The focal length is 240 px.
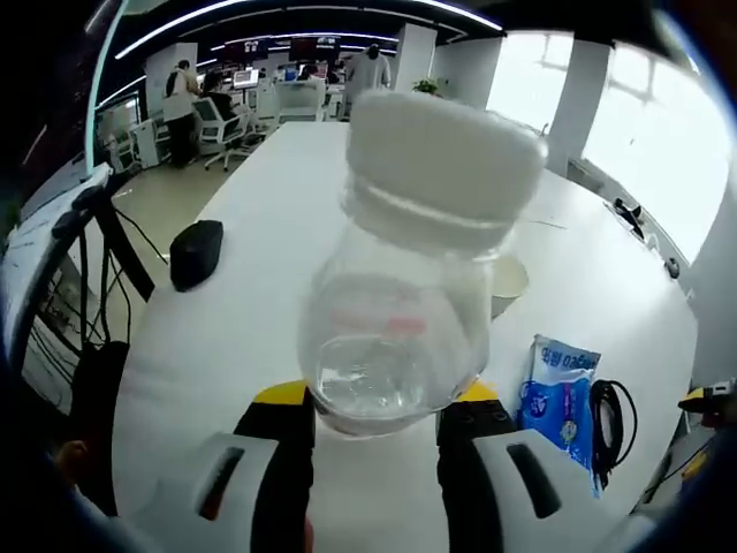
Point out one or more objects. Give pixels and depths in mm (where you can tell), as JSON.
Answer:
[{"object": "clear plastic bottle", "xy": [397, 334]}, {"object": "blue packets", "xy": [557, 396], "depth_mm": 140}, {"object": "cable", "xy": [609, 417]}]

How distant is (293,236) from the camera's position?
0.272m

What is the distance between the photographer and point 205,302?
19.1 centimetres

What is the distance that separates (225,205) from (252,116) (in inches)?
104.67

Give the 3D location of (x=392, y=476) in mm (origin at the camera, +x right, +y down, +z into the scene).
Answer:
(11, 135, 121)

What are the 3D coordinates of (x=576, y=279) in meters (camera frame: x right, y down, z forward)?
(0.337, 0.007, 0.306)

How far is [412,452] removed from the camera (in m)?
0.135

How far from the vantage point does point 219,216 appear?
11.22 inches

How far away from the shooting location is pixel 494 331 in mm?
217

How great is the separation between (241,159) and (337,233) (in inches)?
102.12

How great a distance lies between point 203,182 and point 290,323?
93.95 inches

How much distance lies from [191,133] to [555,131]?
14.195 ft

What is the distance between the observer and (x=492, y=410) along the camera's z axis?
0.240 feet

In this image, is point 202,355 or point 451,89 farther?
point 451,89

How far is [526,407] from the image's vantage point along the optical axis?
14.2cm

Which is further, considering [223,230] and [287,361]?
[223,230]

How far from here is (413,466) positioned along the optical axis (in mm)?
127

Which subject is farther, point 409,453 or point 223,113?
point 223,113
